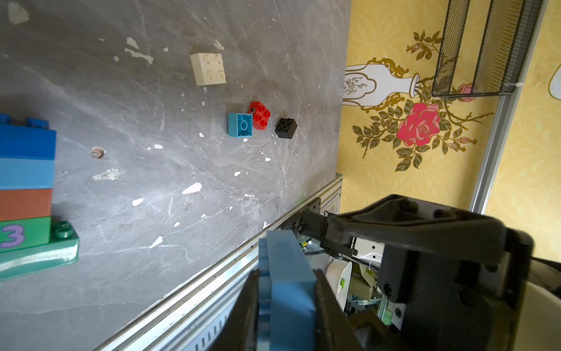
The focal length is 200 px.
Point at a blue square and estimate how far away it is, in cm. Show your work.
Location: (240, 121)
Edge pixels: (228, 125), (252, 125)
Apparent size = 252 - 228 = 24 px
True size ≈ 3.7 cm
Distance from the camera = focal length × true size / apparent size = 200 × 3.7 / 24 = 30.8 cm
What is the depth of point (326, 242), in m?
0.46
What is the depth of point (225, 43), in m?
0.27
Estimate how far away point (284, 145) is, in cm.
42.4
